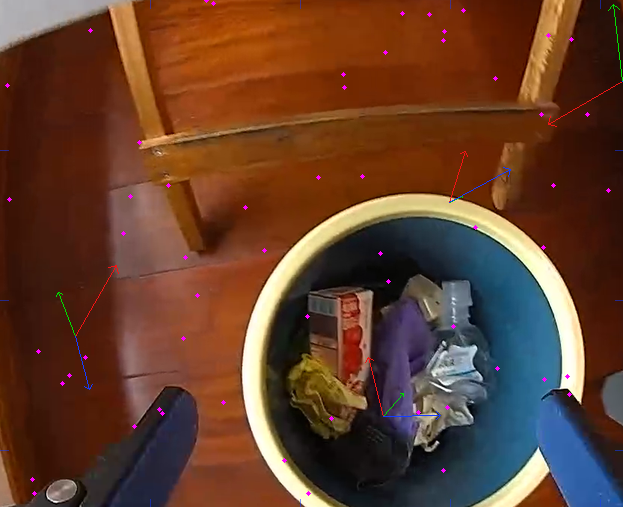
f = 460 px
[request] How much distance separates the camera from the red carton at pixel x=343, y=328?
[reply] About 16.2 in.
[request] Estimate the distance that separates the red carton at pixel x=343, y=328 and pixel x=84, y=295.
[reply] About 13.9 in.
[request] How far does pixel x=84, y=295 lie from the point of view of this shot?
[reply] About 21.5 in.
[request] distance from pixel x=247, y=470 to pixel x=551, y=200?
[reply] About 21.1 in.
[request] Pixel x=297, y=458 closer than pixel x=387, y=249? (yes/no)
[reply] Yes.
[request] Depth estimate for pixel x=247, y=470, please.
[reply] About 20.2 in.
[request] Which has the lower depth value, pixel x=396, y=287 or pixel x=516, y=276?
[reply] Pixel x=516, y=276.
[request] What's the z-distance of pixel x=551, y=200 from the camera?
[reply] About 22.4 in.
